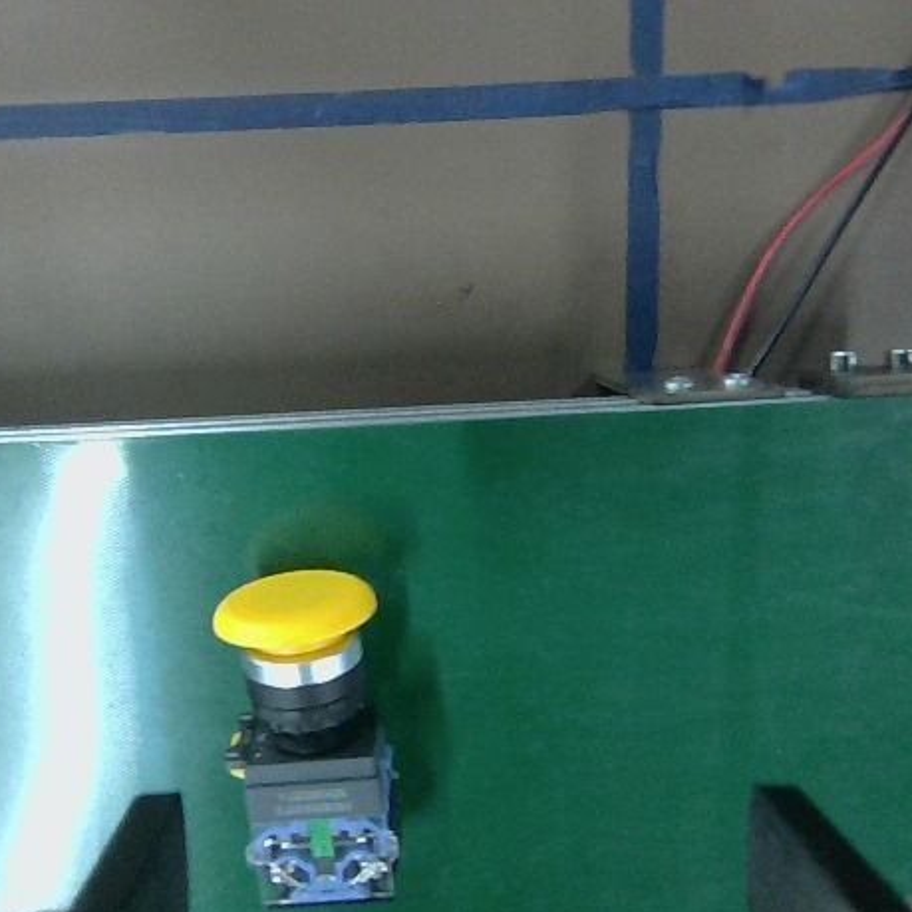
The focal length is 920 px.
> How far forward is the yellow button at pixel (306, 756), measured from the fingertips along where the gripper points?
60 millimetres forward.
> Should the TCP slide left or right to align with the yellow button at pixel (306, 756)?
It's left for the yellow button at pixel (306, 756).
